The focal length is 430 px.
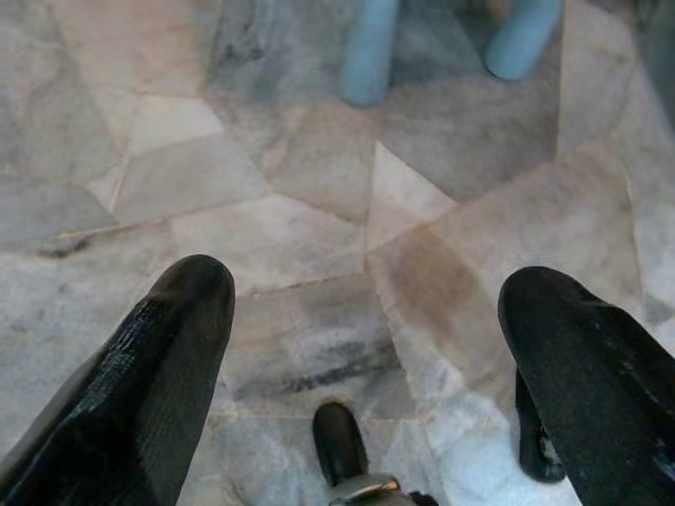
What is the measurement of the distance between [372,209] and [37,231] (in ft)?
1.777

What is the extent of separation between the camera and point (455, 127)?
746mm

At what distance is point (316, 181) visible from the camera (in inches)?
28.14

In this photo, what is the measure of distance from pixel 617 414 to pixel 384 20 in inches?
24.26

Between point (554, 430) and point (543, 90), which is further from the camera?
point (543, 90)

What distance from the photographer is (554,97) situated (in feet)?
2.543

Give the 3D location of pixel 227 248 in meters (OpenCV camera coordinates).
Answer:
(-0.182, -0.006, 0.689)

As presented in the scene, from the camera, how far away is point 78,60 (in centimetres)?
77.0

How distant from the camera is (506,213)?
715 millimetres

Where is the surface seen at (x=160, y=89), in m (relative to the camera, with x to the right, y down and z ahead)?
(-0.317, -0.287, 0.754)

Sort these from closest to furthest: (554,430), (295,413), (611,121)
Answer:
(554,430) → (295,413) → (611,121)

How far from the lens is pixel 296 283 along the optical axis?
2.226 ft

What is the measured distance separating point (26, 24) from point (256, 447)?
84.8 cm

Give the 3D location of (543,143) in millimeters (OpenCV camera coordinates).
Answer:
(352, -188, 747)

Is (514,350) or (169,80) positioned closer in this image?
(514,350)

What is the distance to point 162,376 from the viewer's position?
2.54 inches

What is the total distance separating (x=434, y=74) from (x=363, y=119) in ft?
0.527

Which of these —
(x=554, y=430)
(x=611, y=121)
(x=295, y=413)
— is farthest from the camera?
(x=611, y=121)

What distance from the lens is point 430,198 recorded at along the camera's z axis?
0.715 m

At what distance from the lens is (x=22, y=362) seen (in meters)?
0.648

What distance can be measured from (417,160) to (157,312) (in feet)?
2.278

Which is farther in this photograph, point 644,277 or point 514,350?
point 644,277

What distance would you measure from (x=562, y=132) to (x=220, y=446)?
0.763 m
